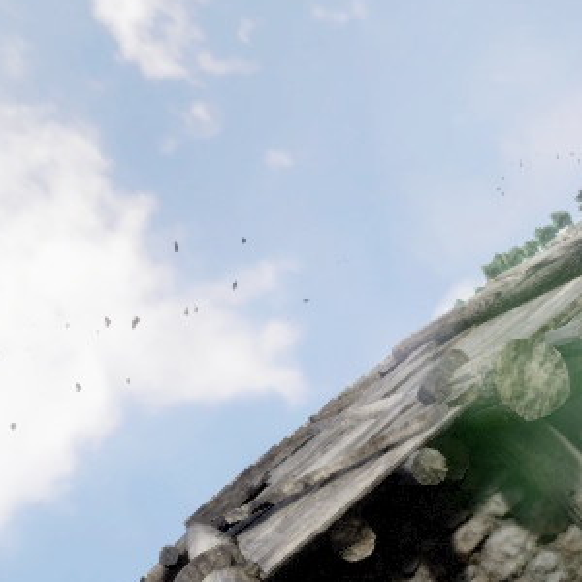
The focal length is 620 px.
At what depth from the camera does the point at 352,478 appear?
15.3ft

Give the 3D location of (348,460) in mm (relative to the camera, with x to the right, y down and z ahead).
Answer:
(476, 1402, 4895)

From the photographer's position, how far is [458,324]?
27.6ft

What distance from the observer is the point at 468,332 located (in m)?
7.97

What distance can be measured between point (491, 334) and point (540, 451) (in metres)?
2.26

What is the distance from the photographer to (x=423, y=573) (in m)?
4.13

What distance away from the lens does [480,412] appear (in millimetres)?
4429

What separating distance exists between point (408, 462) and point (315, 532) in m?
0.78

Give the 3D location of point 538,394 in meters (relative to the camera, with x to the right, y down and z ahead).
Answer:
(1.70, 0.73, 4.11)

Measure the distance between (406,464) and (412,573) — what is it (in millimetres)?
817

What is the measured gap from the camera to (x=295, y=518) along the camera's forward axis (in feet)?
15.4

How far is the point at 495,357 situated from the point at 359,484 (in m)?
1.30

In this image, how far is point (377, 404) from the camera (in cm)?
705

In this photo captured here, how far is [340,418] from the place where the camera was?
8423 millimetres

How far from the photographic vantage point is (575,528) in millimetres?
4159

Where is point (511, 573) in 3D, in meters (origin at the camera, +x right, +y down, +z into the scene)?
(1.53, 1.97, 4.04)

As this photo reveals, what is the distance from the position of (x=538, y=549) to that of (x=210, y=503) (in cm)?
643

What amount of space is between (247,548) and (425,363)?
163 inches
